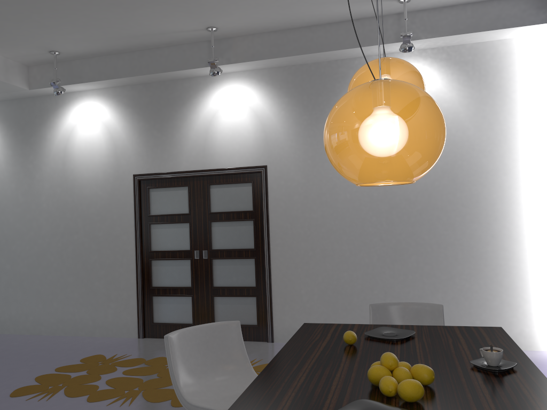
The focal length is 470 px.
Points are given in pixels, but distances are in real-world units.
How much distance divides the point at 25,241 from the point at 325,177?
4157 mm

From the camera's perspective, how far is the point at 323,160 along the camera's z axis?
5369mm

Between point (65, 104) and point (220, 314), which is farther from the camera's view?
point (65, 104)

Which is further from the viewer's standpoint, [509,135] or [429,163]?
[509,135]

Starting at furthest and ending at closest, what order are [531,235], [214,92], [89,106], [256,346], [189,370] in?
[89,106]
[214,92]
[256,346]
[531,235]
[189,370]

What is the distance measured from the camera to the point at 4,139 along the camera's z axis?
652 cm

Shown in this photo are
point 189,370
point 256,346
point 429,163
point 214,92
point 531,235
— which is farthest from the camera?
point 214,92

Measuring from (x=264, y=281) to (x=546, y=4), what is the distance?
405cm

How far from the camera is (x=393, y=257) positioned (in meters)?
5.15

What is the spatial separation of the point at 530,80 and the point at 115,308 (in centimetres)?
544

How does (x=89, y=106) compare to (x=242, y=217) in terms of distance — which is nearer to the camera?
(x=242, y=217)

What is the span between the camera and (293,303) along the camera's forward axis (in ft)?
17.8

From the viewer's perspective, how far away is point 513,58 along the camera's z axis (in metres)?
4.88

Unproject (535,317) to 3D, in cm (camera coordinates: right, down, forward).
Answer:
(264, 114, 478)

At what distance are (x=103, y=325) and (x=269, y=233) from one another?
8.27ft

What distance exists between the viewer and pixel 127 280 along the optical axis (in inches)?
236

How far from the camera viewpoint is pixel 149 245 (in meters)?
5.94

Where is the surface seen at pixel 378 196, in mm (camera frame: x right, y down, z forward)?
(1153, -91, 5205)

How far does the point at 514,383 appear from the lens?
178cm

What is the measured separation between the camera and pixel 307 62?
17.8 feet

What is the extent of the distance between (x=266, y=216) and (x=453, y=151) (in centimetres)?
217

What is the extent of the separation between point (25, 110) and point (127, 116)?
1574 millimetres

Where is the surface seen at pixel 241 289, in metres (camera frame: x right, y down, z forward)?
(-0.38, 1.00, 5.62)
